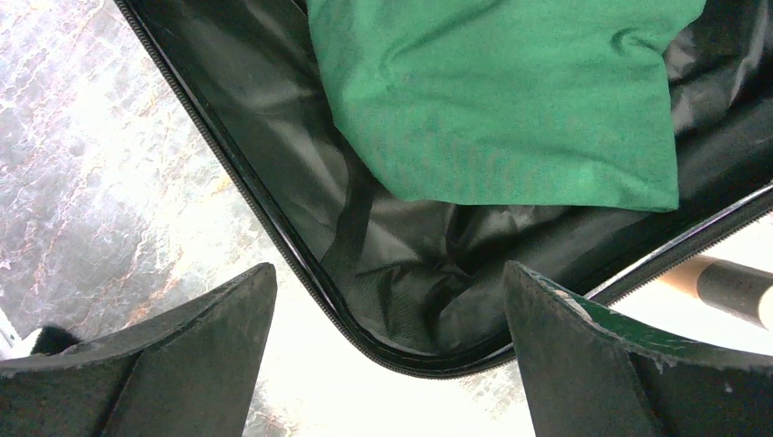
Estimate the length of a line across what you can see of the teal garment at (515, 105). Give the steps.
Actual size ≈ 20.8 cm
Edges: (330, 105), (669, 105)
Size in the image = 669 - 330 = 339 px
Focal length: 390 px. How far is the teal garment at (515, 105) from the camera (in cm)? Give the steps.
Distance from the camera = focal length × actual size / size in the image = 390 × 20.8 / 339 = 23.9 cm
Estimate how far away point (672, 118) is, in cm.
25.2
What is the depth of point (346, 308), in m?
0.228
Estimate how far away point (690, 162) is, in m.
0.225
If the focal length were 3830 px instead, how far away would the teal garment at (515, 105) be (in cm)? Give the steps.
Distance from the camera = focal length × actual size / size in the image = 3830 × 20.8 / 339 = 235.0 cm
